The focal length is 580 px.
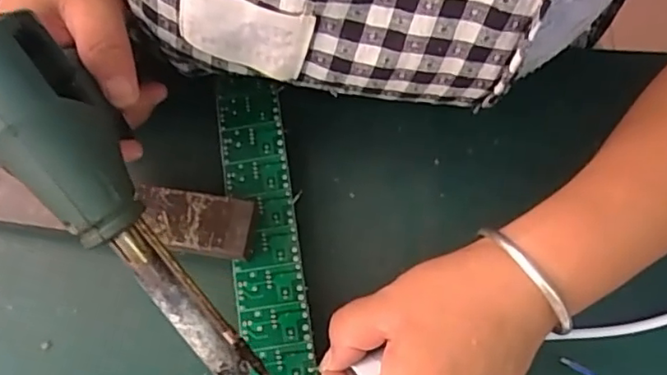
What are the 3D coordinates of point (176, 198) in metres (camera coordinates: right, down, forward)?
(-0.081, 0.006, 0.298)

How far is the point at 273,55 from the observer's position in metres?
0.260

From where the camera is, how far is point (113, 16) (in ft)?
0.864

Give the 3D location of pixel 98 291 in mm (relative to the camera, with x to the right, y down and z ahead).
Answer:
(-128, 56, 313)

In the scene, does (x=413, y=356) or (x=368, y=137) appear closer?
(x=413, y=356)

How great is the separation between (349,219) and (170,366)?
4.88 inches

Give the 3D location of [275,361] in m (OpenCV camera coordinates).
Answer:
(-0.029, 0.087, 0.287)

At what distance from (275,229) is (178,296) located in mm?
84

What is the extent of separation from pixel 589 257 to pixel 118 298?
236 millimetres

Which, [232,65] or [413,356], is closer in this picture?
[413,356]

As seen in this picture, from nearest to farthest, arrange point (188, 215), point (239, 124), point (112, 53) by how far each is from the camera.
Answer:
point (112, 53) → point (188, 215) → point (239, 124)

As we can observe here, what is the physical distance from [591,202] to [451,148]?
0.101m

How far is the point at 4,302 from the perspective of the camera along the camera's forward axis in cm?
30.6

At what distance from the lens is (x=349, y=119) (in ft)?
1.125

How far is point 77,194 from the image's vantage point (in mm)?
213

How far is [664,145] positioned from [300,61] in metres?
0.169

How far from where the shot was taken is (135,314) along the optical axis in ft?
1.008

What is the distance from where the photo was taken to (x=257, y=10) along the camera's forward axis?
0.241 meters

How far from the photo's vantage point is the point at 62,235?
12.67 inches

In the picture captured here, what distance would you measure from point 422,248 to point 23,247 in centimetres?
22.1

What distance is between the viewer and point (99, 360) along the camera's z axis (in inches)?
11.79

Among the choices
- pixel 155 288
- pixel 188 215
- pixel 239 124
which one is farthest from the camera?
pixel 239 124

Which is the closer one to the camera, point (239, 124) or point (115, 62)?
point (115, 62)
